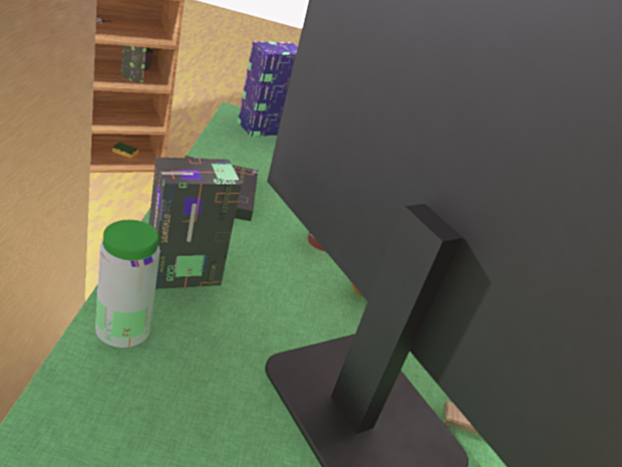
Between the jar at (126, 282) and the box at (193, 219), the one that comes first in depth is the jar.
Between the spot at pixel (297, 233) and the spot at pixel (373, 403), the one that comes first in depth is the spot at pixel (373, 403).
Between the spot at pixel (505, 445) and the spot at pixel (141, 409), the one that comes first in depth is the spot at pixel (505, 445).
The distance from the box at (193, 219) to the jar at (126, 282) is 5.5 inches.
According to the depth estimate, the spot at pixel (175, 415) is 25.7 inches from the camera.
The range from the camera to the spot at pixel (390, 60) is 23.6 inches.
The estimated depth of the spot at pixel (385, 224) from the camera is 25.0 inches.
